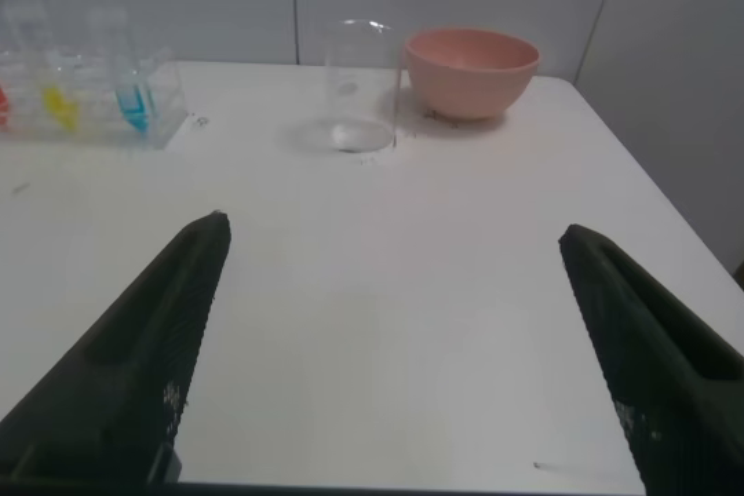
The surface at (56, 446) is 7 inches above the work surface.
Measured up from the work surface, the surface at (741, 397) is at 6 inches.
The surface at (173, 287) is 6 inches above the work surface.
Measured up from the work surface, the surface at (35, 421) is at 7 inches.
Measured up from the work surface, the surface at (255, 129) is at 0 inches.
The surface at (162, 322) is 6 inches above the work surface.
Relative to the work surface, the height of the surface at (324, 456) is 0 inches.
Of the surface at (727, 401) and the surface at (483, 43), the surface at (727, 401) is higher.
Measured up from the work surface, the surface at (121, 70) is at 3 inches.
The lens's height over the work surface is 9 inches.
